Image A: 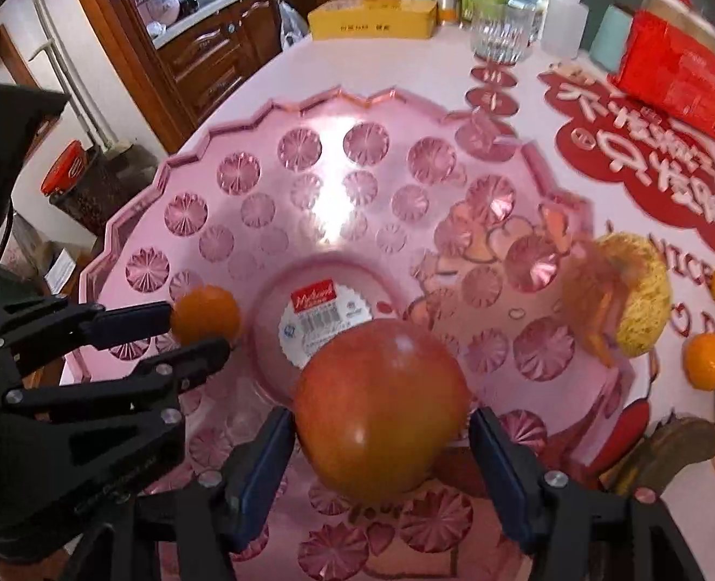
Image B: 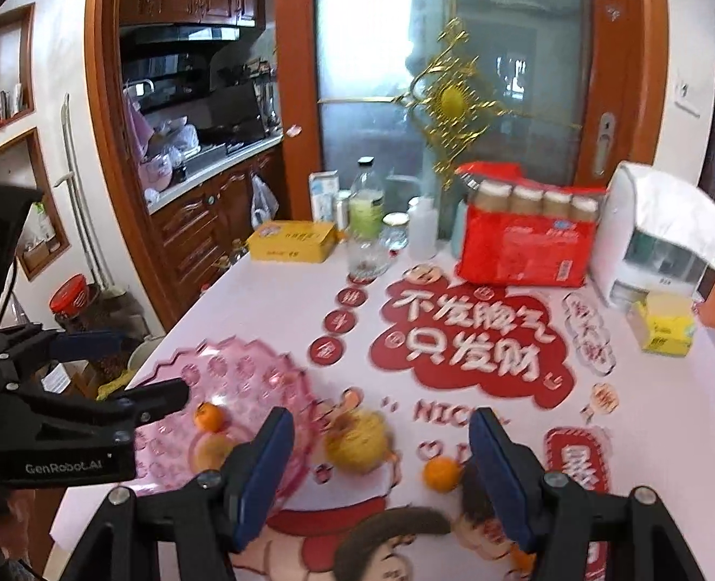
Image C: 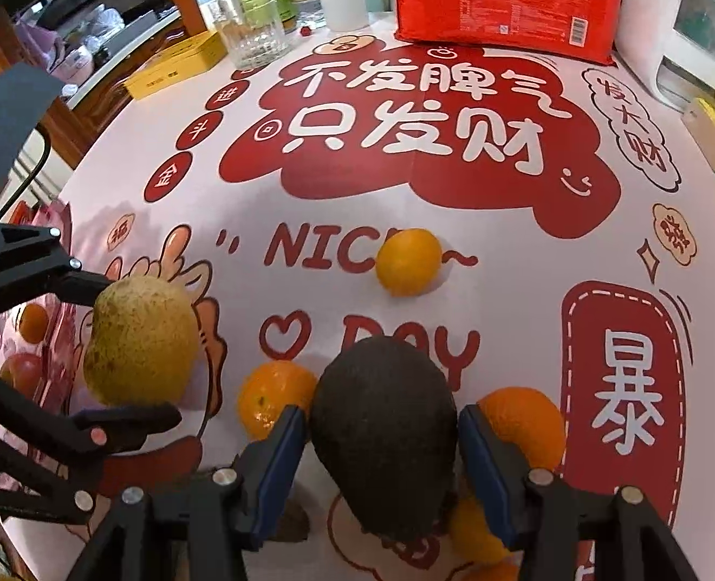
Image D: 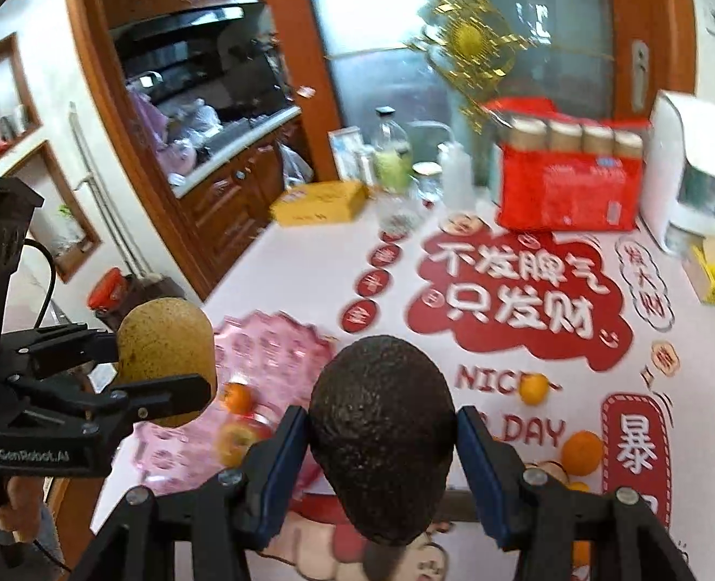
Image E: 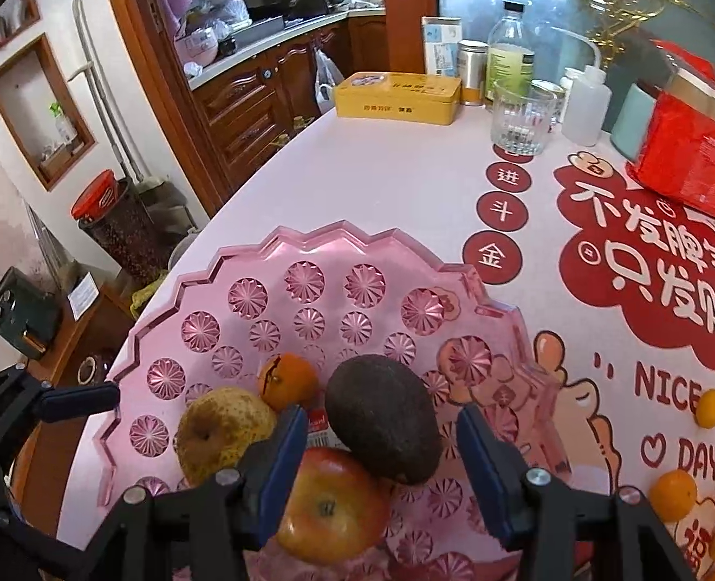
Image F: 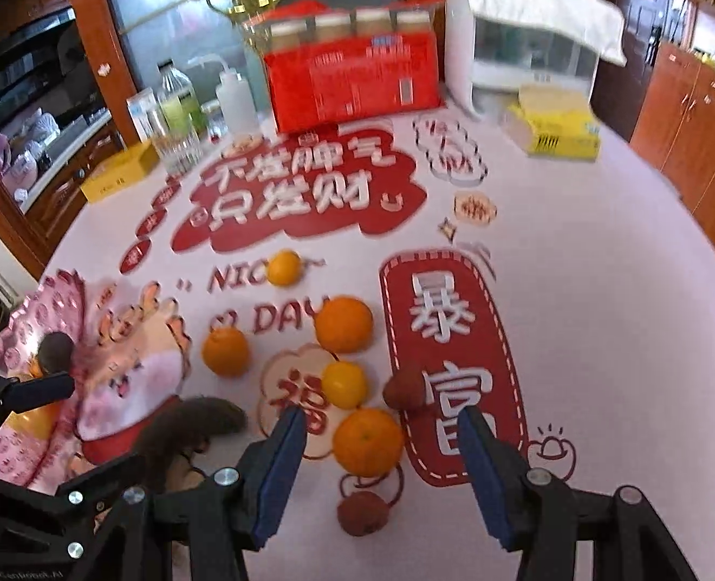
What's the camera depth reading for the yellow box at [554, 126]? Roughly 37.9 cm.
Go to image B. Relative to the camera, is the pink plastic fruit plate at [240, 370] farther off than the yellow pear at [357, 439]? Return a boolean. True
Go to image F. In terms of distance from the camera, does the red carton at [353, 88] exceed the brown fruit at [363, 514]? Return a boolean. True
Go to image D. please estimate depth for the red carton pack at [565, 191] Approximately 45.0 cm.
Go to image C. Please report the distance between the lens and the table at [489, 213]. Around 18.9 cm.
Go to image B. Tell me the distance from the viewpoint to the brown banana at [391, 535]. Maybe 25.5 cm.
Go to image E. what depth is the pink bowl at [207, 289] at It's about 22.2 cm away.
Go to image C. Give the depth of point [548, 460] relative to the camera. About 10.0 cm from the camera.
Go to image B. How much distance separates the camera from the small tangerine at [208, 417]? That's 36.2 cm.
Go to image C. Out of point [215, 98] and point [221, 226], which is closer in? Point [221, 226], by the look of it.
